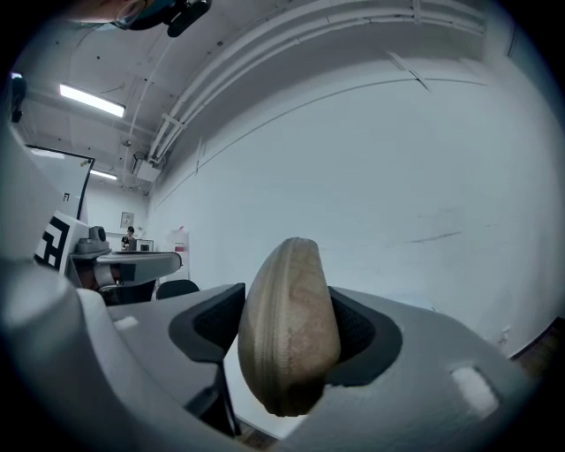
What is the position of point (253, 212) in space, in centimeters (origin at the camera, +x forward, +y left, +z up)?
(90.2, 20.1, 7.4)

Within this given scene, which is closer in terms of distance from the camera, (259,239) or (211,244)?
(259,239)

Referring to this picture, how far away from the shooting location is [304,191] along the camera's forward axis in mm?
738

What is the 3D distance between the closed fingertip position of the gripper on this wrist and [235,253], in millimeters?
928

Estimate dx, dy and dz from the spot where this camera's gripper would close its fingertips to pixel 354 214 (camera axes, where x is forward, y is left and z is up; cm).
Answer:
(48.9, -34.8, 9.6)

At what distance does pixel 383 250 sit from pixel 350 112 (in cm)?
81.8

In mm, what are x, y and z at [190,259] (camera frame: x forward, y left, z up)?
(1305, 1048, -407)

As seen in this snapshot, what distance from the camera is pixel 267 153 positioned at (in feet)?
2.977

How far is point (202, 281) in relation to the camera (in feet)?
3.759

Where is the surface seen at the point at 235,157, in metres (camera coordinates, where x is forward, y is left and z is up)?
(1.095, 0.431, 0.590)

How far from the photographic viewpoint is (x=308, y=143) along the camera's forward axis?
75.6cm

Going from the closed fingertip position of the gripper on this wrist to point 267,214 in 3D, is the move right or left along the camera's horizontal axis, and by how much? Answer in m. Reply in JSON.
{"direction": "left", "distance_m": 0.090}

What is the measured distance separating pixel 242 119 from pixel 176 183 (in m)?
1.585

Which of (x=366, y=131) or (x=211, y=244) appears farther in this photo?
(x=211, y=244)

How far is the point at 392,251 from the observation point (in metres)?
0.490

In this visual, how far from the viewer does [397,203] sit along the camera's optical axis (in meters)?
0.498

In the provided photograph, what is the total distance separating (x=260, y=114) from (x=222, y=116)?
800mm

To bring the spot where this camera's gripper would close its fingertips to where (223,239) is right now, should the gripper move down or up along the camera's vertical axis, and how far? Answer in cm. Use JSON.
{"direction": "down", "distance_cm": 8.2}

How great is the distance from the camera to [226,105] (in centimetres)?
142.8

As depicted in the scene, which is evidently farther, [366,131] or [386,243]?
[366,131]

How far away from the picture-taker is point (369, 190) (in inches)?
22.37

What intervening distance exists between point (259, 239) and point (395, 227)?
745 mm

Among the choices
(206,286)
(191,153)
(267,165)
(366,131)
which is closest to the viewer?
(366,131)

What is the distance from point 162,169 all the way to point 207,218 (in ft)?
9.689

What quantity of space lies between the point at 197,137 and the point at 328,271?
2519 mm

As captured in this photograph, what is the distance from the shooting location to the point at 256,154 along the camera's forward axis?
96.3 centimetres

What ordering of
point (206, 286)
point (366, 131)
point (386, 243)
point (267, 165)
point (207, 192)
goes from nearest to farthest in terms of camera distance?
point (386, 243) < point (366, 131) < point (267, 165) < point (206, 286) < point (207, 192)
